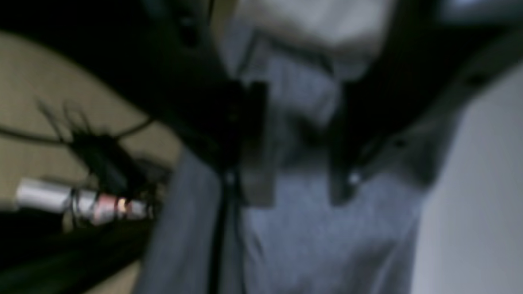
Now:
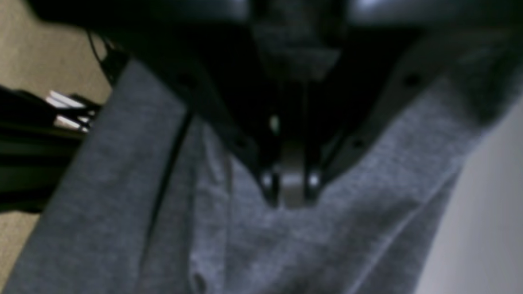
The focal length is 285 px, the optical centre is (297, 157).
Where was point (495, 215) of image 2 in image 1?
[450, 231]
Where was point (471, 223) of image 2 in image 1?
[435, 241]
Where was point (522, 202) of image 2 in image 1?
[466, 218]
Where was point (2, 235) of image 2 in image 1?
out of view
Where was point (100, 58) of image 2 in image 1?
[64, 140]
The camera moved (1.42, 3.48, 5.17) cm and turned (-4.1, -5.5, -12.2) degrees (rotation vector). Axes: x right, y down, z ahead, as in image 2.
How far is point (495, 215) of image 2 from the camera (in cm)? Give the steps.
In image 1: (450, 231)
Lens distortion: too large to triangulate
Estimated depth ≈ 17.7 cm
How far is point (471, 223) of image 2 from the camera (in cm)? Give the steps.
In image 1: (435, 241)
Lens distortion: too large to triangulate
Estimated depth ≈ 17.5 cm
